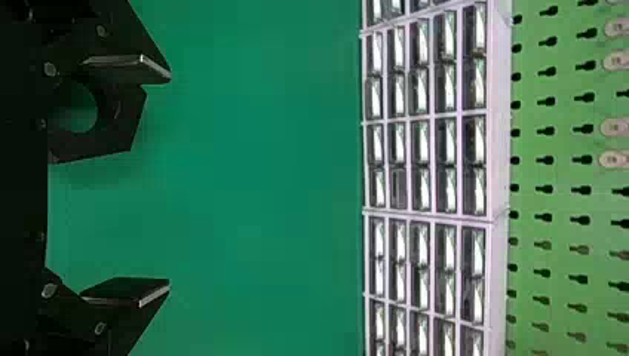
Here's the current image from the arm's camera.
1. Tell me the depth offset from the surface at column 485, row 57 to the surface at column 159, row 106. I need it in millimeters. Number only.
-113
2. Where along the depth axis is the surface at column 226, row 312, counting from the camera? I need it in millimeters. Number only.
416
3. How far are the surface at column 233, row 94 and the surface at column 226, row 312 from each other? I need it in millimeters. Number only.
284
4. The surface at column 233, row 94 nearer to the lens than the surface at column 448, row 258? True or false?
true
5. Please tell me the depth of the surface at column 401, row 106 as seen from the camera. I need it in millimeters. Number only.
549
